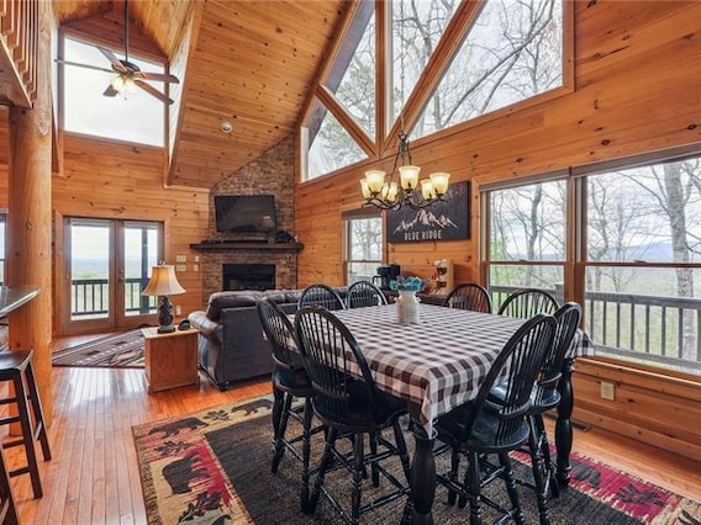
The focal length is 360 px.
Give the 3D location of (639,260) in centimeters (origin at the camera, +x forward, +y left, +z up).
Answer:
(277, -223, 1)

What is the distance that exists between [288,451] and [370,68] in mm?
5238

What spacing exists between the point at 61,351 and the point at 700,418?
672 cm

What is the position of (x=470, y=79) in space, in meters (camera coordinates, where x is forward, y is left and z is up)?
(4.10, -1.36, 2.07)

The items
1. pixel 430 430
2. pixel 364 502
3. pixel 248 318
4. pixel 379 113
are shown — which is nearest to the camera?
pixel 430 430

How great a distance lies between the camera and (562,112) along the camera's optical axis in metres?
3.17

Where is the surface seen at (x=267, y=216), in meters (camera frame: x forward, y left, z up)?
(7.06, 1.61, 0.89)

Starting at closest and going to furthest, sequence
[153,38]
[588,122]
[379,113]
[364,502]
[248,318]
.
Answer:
1. [364,502]
2. [588,122]
3. [248,318]
4. [379,113]
5. [153,38]

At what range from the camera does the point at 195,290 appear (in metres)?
6.97

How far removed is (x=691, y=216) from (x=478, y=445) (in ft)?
7.93

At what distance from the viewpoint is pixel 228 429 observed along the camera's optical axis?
2.77m

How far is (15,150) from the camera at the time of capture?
268 cm

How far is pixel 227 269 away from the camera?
7093 millimetres

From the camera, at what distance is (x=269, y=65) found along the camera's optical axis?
585 cm

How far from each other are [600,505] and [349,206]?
4.68 metres

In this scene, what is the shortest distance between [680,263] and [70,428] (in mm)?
4645

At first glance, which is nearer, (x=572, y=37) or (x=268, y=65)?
(x=572, y=37)

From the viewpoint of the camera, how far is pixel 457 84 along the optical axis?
4.25 metres

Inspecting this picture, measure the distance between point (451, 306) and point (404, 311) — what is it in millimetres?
1129

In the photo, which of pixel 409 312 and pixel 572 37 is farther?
pixel 572 37

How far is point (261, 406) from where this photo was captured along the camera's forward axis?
319 cm

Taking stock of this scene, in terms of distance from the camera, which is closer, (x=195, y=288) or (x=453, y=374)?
(x=453, y=374)

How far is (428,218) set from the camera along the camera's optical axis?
447 centimetres
